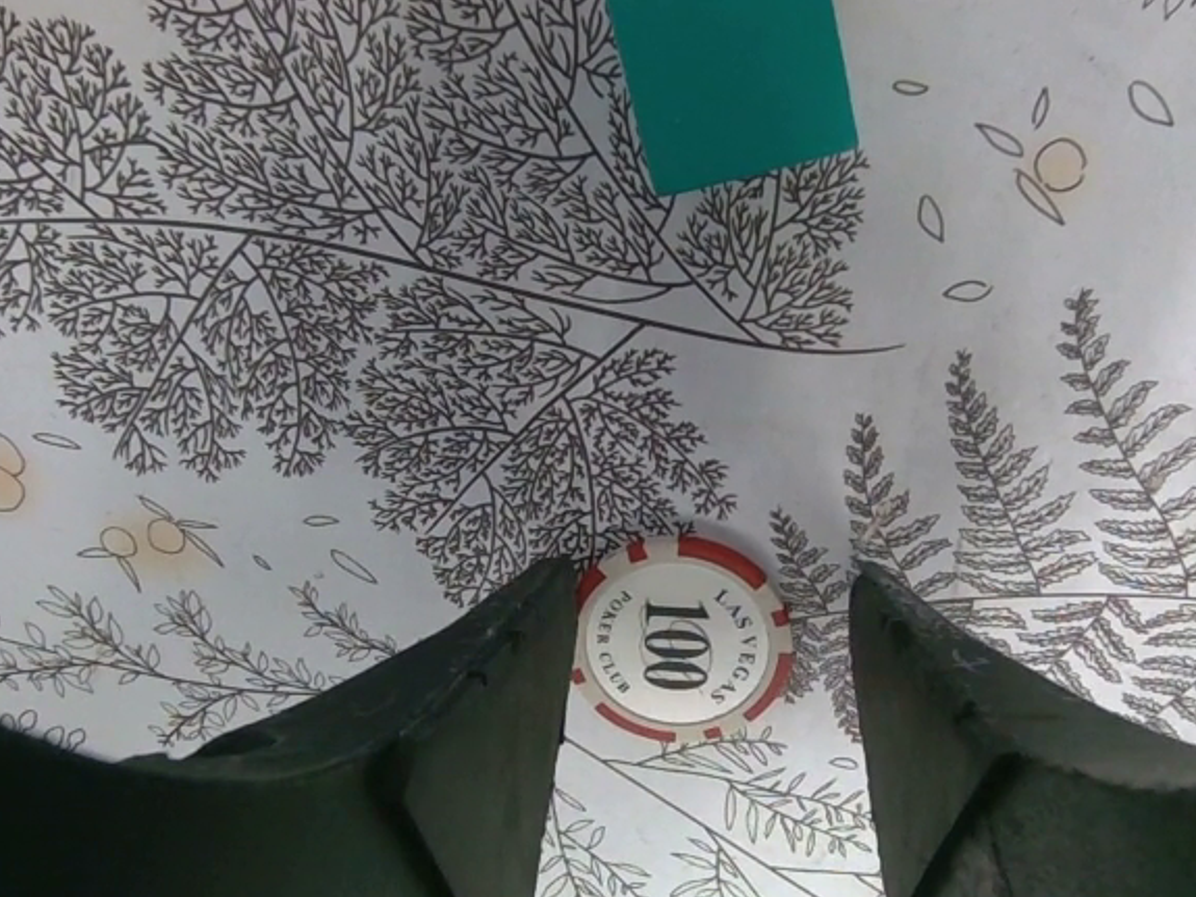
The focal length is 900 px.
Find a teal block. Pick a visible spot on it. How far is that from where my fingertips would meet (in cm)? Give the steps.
Where the fingertips would meet: pixel (704, 580), depth ≈ 14.9 cm
Teal block: pixel (729, 42), depth ≈ 10.2 cm
Ahead = object depth - fingertip depth = 10.2 - 14.9 = -4.7 cm
Right of the fingertips ≈ 0.3 cm
Down from the fingertips ≈ -6.7 cm
Distance = sqrt(ahead^2 + right^2 + down^2) = sqrt((-4.7)^2 + 0.3^2 + (-6.7)^2) = 8.2 cm
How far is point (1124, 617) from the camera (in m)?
0.15
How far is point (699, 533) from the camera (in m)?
0.15
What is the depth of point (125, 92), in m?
0.13
